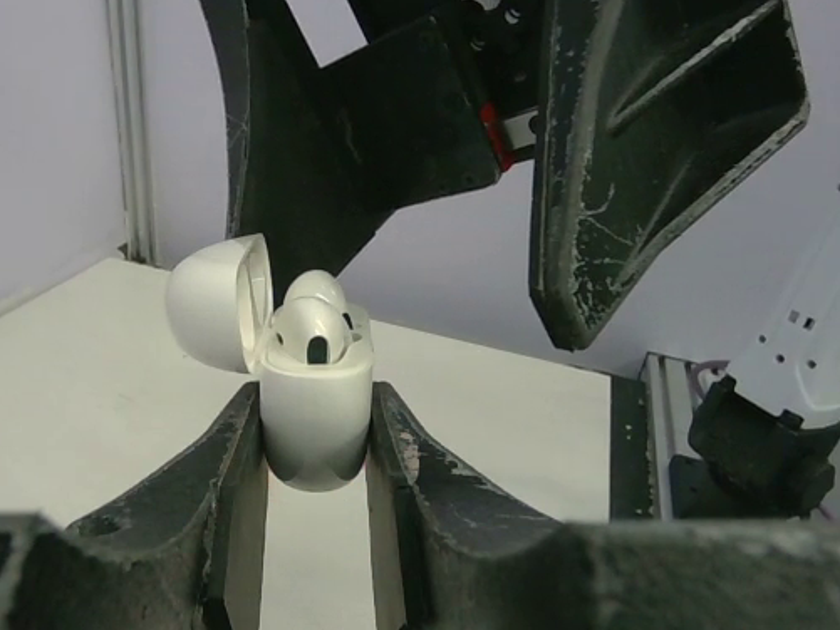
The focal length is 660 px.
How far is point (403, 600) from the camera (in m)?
0.080
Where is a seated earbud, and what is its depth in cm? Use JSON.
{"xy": [311, 332], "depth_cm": 11.3}
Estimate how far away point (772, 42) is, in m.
0.124
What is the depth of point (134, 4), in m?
0.850
